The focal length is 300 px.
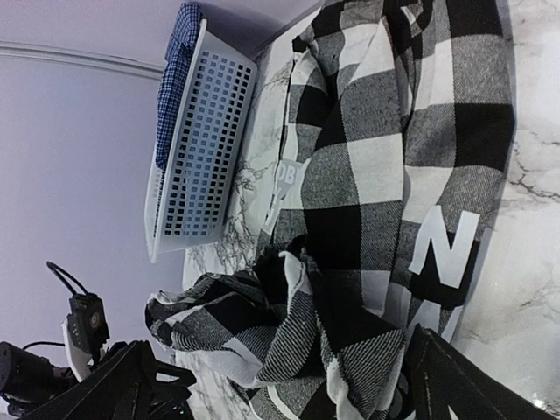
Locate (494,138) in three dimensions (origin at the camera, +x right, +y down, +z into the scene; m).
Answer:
(0.108, -0.034, 0.117)

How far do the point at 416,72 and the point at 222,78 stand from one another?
27.8 centimetres

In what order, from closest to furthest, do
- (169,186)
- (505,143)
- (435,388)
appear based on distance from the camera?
(435,388) → (505,143) → (169,186)

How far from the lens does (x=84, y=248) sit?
0.613 m

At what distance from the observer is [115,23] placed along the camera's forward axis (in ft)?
1.376

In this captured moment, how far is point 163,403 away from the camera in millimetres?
224

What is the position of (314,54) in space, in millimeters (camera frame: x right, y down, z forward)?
(40, -148, 264)

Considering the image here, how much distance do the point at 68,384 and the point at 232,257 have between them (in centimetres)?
26.9

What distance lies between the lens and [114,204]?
25.23 inches

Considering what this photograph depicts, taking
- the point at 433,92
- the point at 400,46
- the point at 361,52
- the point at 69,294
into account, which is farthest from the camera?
the point at 69,294

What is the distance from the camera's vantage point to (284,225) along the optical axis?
223 mm

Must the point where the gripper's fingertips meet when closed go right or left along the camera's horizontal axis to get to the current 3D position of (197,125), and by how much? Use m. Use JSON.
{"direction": "left", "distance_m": 0.098}

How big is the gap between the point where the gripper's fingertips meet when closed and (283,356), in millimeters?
6

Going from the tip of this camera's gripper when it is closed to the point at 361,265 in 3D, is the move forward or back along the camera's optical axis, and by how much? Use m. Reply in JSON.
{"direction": "forward", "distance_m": 0.086}

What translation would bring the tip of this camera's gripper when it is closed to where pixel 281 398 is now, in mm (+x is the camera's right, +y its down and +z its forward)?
(3, 46, 40)

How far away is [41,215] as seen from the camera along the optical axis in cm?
55.6

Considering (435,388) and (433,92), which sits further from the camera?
(433,92)

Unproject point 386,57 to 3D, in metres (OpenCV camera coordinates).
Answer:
(0.069, -0.091, 0.159)

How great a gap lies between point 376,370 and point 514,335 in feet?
0.270

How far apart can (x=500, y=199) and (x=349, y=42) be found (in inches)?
6.91

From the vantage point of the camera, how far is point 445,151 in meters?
0.143

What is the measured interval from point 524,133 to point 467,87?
3.8cm

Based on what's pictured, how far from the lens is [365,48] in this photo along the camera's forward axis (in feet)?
0.655

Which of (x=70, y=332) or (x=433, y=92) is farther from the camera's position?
(x=70, y=332)

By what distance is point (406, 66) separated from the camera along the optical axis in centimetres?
16.3

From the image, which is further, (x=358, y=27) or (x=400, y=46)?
(x=358, y=27)

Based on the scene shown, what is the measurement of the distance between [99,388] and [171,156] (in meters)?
0.320
